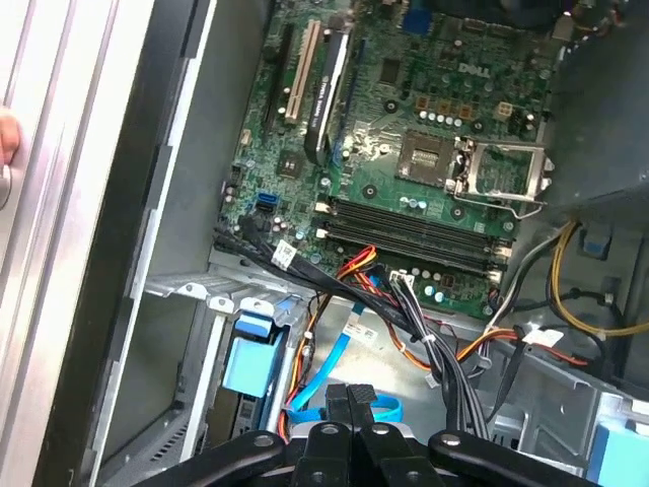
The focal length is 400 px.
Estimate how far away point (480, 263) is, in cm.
32.1
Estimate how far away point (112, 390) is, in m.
0.19
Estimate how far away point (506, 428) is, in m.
0.33
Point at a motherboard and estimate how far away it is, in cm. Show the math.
Position in the image: (392, 129)
Endpoints: (248, 105), (545, 185)
Span in the image = √((545 − 248)² + (185 − 105)²) = 308 px
True span ≈ 24.9 cm
Depth = focal length × true span / span in the image = 400 × 24.9 / 308 = 32.3 cm
